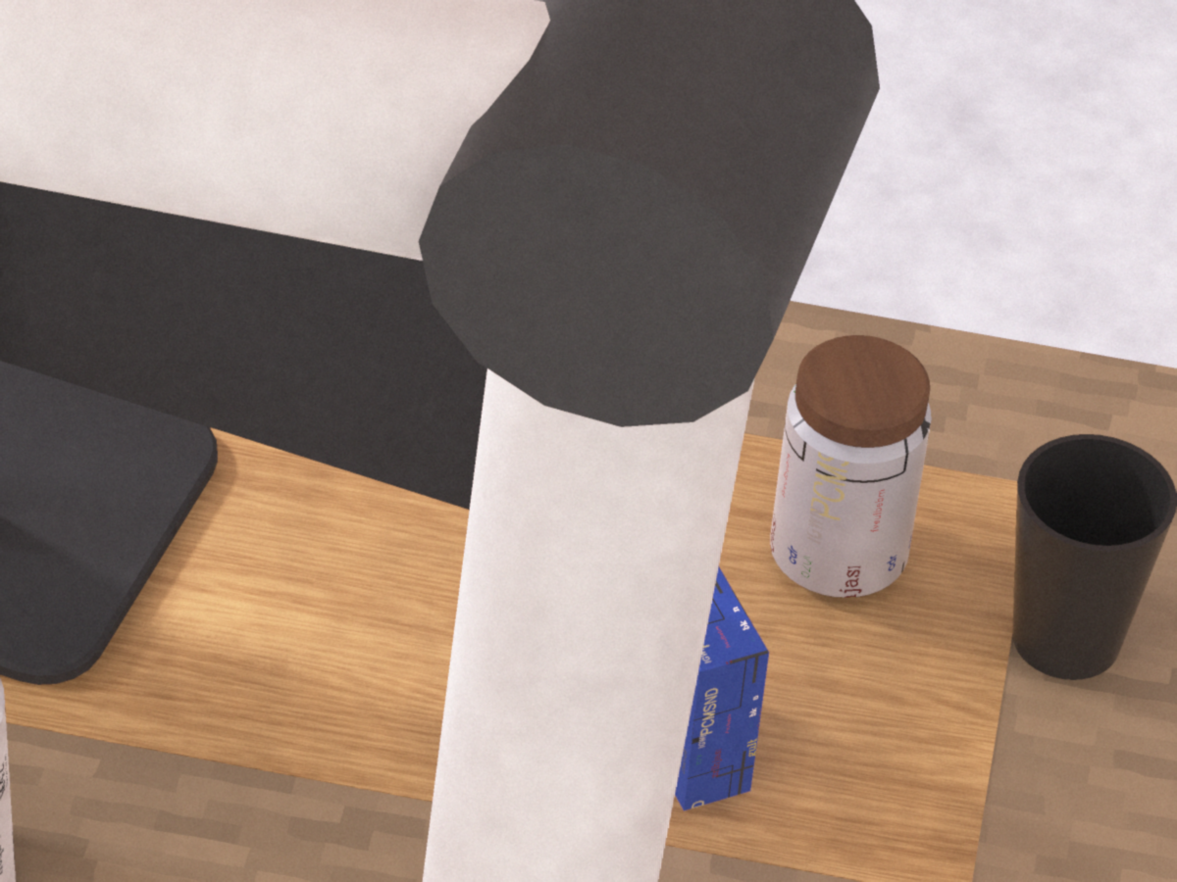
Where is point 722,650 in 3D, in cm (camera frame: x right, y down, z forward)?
(5.5, 8.6, 176.6)

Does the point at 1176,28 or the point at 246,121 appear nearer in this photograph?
the point at 246,121

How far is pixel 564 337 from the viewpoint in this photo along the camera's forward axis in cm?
108.8

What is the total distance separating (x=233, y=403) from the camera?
180.2 cm

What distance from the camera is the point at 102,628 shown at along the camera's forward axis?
1.862 meters

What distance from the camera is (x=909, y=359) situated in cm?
186.0

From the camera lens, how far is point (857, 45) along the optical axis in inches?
43.76

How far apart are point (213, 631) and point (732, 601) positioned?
0.241 meters

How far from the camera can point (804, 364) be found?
1855mm

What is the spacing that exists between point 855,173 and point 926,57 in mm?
155

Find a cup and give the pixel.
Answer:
(1085, 550)

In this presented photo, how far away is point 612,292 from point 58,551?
85.7cm

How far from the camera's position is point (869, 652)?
1891 mm

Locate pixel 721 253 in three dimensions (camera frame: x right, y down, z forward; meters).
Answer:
(0.032, -0.046, 1.051)

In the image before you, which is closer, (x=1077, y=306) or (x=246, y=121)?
(x=246, y=121)

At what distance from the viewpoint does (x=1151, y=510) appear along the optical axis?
1.857 meters

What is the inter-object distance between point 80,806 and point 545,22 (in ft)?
2.576

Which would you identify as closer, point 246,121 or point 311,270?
point 246,121
